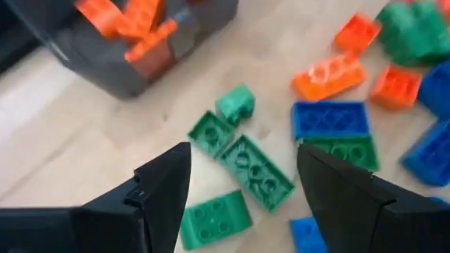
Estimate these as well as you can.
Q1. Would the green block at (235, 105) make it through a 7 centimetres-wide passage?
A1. yes

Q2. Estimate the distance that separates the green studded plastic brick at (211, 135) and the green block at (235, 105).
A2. Looks like 3.6 centimetres.

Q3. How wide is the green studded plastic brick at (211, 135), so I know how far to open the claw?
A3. I'd put it at 3.5 centimetres.

